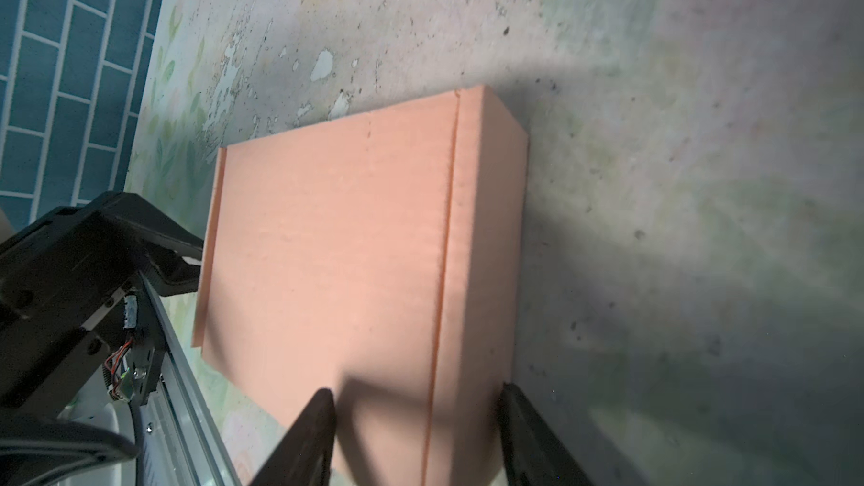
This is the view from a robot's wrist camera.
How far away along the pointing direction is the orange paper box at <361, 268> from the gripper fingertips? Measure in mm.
19
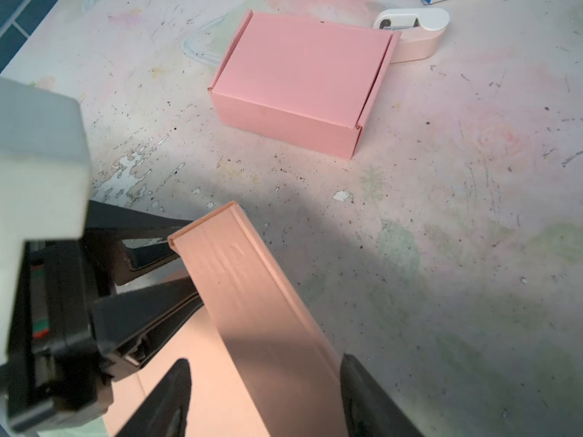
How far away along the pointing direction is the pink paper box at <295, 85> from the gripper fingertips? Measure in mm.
195
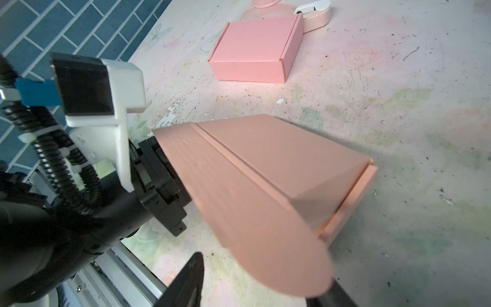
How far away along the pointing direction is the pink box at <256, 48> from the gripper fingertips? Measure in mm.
286
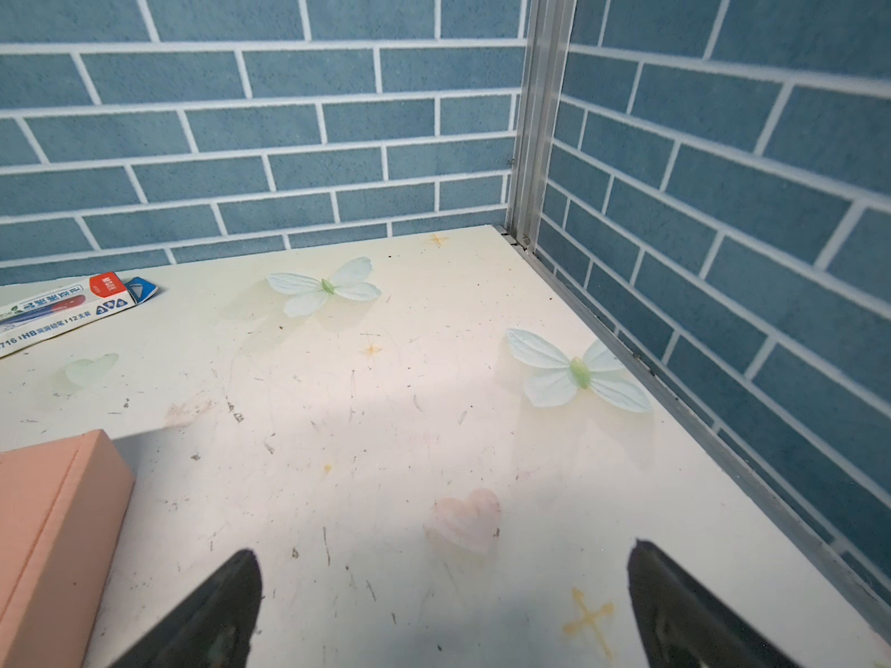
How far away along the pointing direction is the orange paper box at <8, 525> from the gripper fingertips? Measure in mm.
51
